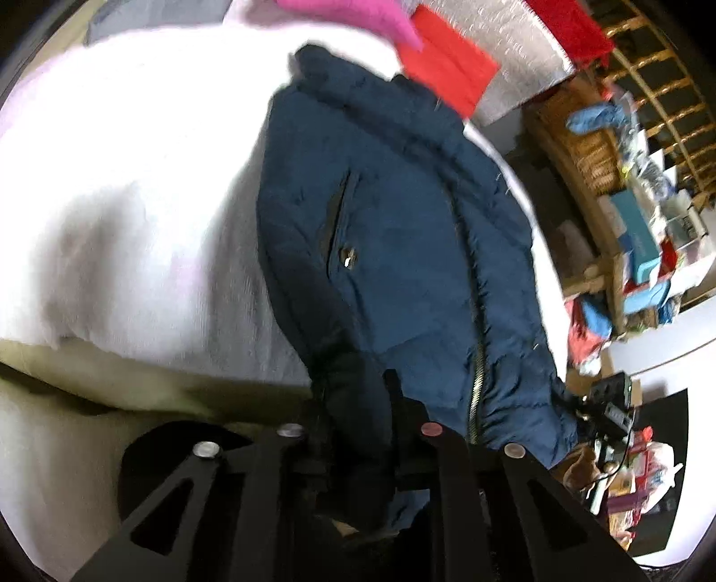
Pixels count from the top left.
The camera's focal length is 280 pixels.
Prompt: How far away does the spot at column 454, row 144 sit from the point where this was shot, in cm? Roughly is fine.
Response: It's 32 cm away.

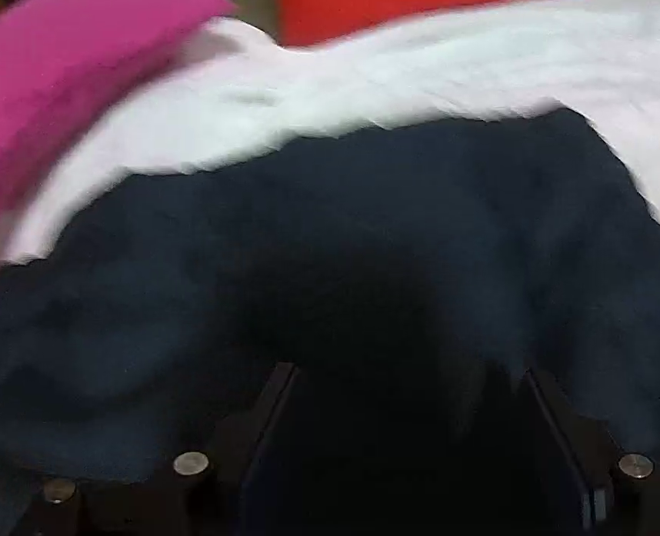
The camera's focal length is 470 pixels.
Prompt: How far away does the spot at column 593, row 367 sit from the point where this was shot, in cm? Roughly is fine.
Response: It's 13 cm away.

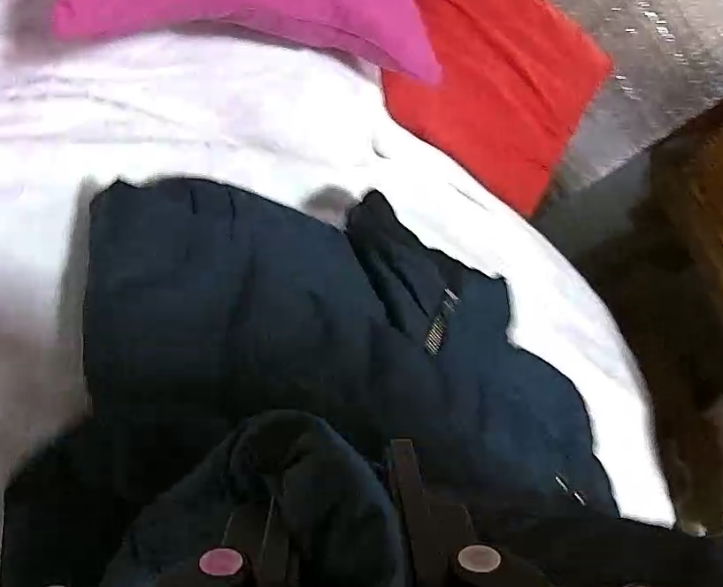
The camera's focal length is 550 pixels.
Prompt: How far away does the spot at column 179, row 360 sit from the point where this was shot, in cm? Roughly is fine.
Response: It's 25 cm away.

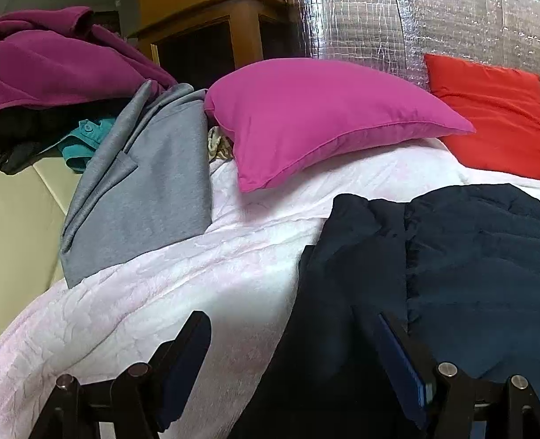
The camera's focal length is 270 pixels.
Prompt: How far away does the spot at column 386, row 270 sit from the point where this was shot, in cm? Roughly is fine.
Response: It's 17 cm away.

